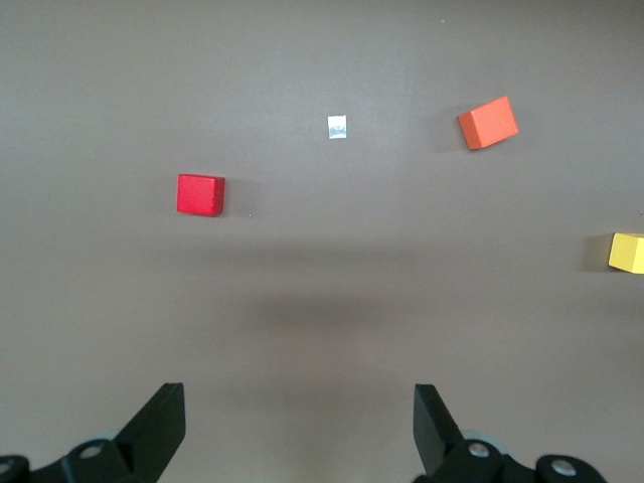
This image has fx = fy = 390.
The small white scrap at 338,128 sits 53.2 centimetres from the camera.
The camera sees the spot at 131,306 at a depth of 57.7 centimetres.
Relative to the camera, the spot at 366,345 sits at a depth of 59.2 centimetres.
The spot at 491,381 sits 60.6 centimetres from the camera.
